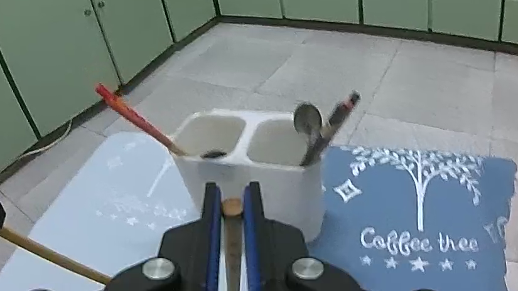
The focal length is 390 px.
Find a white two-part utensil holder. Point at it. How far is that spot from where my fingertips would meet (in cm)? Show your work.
Where the fingertips would meet: at (234, 207), depth ~ 12.9 cm
White two-part utensil holder: at (262, 147), depth ~ 37.8 cm
Ahead = object depth - fingertip depth = 37.8 - 12.9 = 24.9 cm
Right of the fingertips ~ 3.0 cm
Down from the fingertips ~ 0.9 cm
Straight-line distance = sqrt(ahead**2 + right**2 + down**2) = sqrt(24.9**2 + 3.0**2 + 0.9**2) = 25.1 cm
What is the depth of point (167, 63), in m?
2.115
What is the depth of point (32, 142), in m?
1.550
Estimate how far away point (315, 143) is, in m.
0.295
